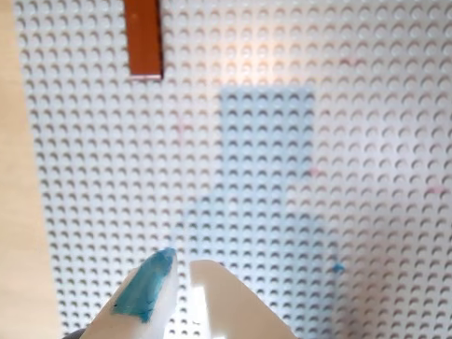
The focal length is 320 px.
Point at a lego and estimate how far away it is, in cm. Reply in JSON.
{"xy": [143, 18], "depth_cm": 14.5}
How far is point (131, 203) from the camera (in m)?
0.176
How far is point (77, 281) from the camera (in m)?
0.197
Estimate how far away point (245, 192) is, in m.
0.165
